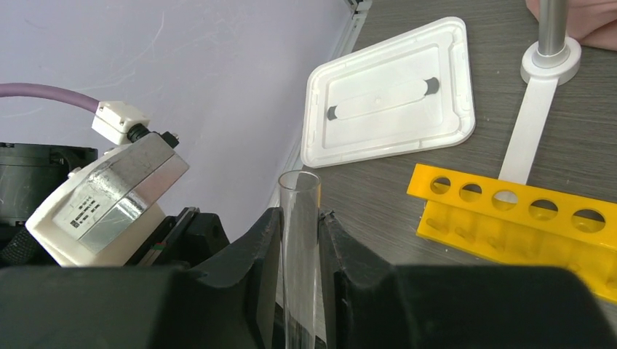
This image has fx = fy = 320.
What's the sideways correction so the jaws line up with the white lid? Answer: right by 0.149 m
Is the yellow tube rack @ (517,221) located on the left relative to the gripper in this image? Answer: no
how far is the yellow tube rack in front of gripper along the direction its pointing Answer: 0.076 m
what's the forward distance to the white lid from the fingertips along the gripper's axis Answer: 0.357 m
